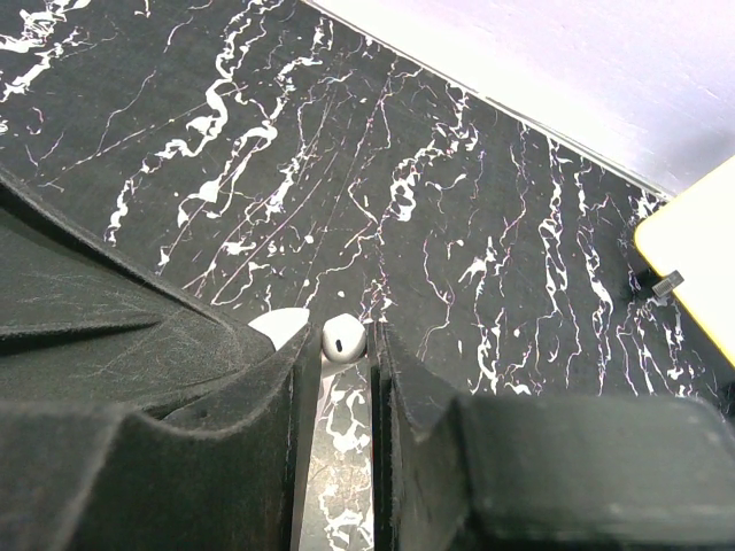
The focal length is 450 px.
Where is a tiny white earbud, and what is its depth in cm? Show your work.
Pixel: (342, 335)
Edge pixels: (344, 313), (344, 363)
Span in the image = 363 - 313 = 50 px
Real span: about 1.6 cm
Depth = focal length * real span / span in the image = 450 * 1.6 / 50 = 14.4 cm
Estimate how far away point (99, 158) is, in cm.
30.9
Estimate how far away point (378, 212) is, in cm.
37.8
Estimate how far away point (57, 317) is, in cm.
10.3
